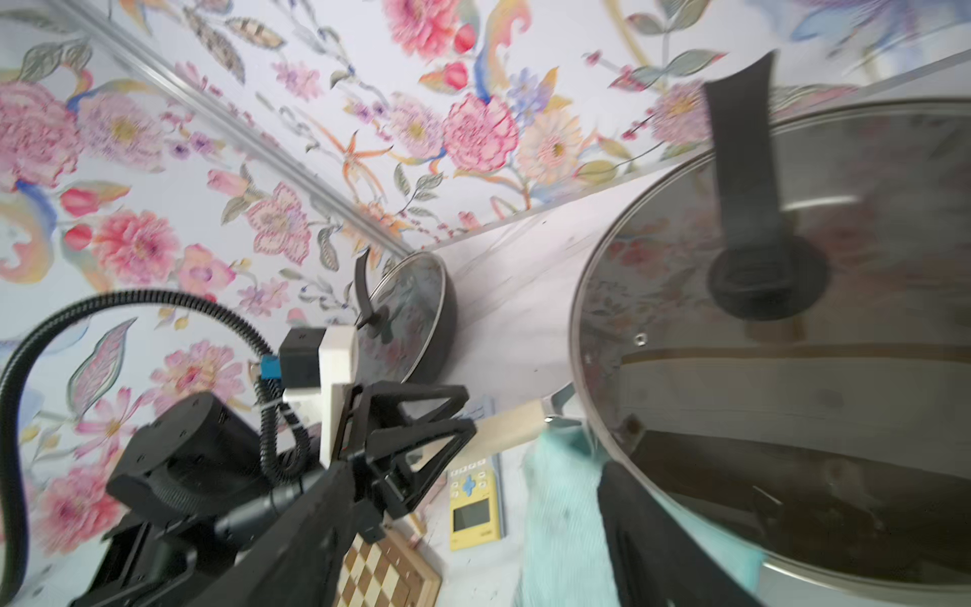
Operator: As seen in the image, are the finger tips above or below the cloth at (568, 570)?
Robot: above
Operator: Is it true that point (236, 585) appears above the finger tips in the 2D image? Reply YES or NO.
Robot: NO
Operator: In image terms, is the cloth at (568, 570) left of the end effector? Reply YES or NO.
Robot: NO
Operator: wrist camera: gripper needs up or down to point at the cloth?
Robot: down
